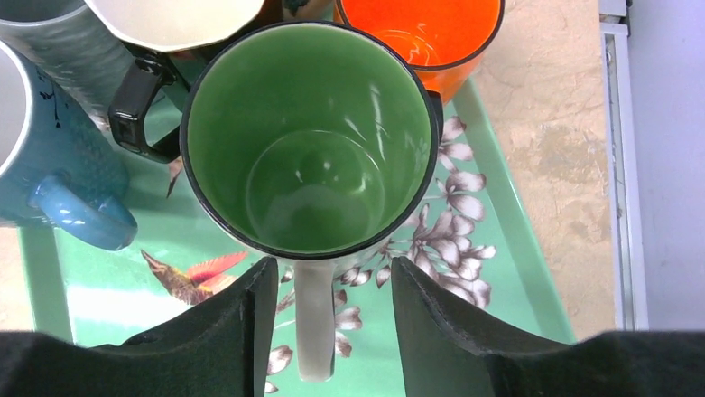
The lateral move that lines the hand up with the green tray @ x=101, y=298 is 15 cm to the left.
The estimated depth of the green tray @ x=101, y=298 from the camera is 24 cm.
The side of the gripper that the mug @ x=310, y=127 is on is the left.
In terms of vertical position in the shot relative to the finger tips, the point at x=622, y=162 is further up.
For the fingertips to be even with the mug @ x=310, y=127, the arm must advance 12 cm.
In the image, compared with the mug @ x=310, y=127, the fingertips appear lower.
